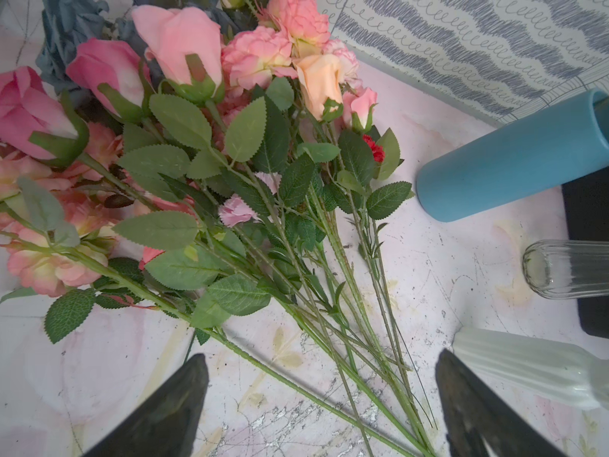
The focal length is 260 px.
Query: depth from camera for the spot at (164, 181)
Answer in millimeters. Format: JSON
Result: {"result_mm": 216}
Query: Depth of the spot at (93, 37) from the viewer? Answer in millimeters. Format: JSON
Result: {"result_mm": 216}
Query: Is the separation between the spot at (554, 412) and the camera under 900 millimeters? Format: JSON
Result: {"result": true}
Query: Need the closer of the spot at (365, 206) and the spot at (453, 114) to the camera. Format: JSON
Result: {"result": "spot at (365, 206)"}
Query: Is distance camera to the spot at (144, 272) smaller than 200 millimeters? Format: JSON
Result: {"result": false}
Query: Estimate the camera's range to the spot at (414, 173). Answer in millimeters. Format: JSON
Result: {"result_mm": 415}
Query: What's the 3D distance the spot at (144, 272) to the spot at (164, 181)? Answer in millimeters. Format: JSON
Result: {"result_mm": 81}
